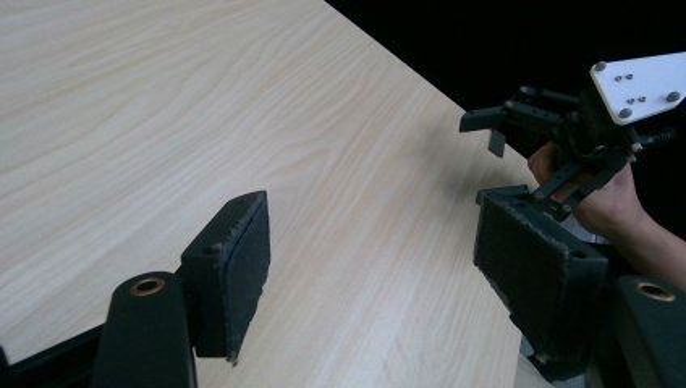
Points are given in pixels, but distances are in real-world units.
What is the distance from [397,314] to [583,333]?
0.209 metres

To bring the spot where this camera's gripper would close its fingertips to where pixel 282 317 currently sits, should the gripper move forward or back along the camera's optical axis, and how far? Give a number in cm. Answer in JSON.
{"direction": "forward", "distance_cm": 11.8}

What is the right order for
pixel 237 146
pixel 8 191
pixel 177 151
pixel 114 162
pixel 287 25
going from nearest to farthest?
1. pixel 8 191
2. pixel 114 162
3. pixel 177 151
4. pixel 237 146
5. pixel 287 25

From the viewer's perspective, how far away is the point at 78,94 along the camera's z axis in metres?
0.252

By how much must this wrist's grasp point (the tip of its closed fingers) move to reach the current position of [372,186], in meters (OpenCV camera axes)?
(0.018, -0.014, 0.212)

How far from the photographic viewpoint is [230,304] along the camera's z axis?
0.235ft

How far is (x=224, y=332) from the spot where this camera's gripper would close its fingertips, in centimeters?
5.8

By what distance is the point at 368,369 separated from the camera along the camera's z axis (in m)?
0.237

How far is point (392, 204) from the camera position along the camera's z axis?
32.3 cm

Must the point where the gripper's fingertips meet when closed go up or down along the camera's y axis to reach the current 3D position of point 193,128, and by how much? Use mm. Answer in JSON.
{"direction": "up", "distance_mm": 60}

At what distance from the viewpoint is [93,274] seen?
199 mm

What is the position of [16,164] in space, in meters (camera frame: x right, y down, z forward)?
(-0.199, -0.018, 0.212)

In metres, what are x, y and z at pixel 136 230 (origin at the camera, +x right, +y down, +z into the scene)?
(-0.131, 0.023, 0.222)

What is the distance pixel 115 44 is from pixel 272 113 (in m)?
0.138

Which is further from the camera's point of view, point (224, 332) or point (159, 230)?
point (159, 230)

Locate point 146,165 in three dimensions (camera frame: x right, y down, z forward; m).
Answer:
(-0.139, -0.020, 0.246)

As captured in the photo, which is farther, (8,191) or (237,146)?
(237,146)

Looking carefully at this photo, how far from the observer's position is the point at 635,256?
1.149 feet

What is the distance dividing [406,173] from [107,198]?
0.252 metres

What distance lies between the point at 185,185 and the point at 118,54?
133 mm

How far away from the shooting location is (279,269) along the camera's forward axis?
24.8 centimetres

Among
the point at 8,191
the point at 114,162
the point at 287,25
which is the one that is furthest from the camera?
the point at 287,25

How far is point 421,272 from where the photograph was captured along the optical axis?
297 mm

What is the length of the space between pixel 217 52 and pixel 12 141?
0.178m

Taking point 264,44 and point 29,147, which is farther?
point 264,44

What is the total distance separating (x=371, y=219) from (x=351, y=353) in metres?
0.111

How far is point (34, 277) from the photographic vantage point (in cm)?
18.8
